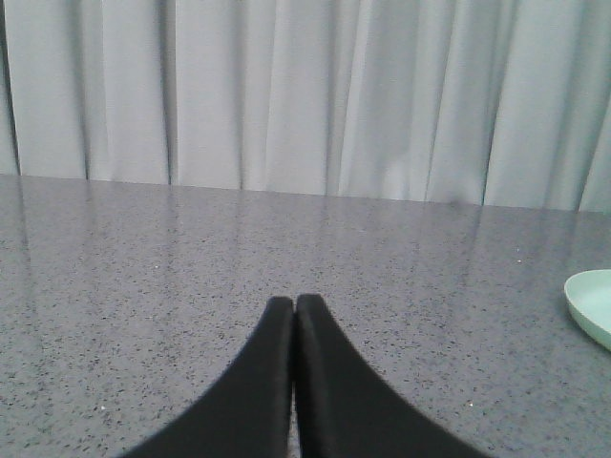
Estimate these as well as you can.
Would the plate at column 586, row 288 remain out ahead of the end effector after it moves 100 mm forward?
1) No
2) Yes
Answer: 2
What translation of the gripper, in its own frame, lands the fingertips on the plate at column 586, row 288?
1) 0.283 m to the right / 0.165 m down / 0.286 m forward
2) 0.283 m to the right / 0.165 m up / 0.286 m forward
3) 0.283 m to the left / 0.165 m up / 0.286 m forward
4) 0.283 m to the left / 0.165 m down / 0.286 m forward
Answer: 1
